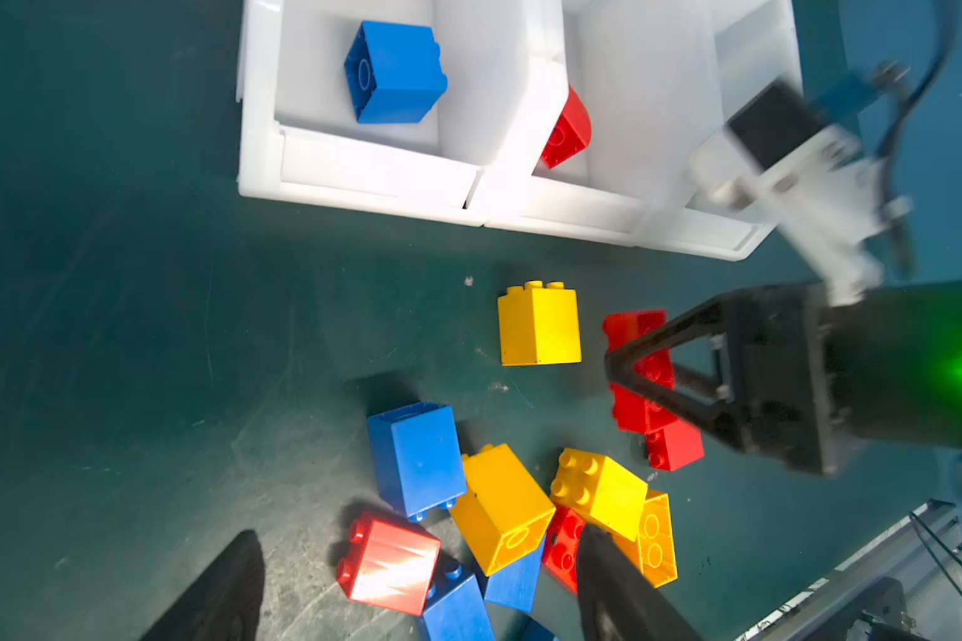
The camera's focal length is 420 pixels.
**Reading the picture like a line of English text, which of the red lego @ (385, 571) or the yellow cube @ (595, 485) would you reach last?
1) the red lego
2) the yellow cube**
2

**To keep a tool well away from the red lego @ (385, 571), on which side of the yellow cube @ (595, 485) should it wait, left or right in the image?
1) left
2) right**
2

